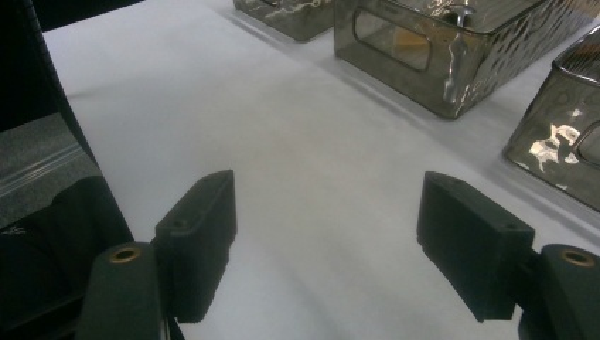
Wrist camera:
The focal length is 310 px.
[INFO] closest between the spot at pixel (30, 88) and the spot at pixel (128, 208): The spot at pixel (128, 208)
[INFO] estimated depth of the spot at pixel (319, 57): 13in
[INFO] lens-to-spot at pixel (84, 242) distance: 11in
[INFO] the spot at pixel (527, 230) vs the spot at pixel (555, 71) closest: The spot at pixel (527, 230)
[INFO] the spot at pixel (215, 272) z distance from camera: 3in
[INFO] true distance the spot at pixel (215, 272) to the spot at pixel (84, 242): 10in
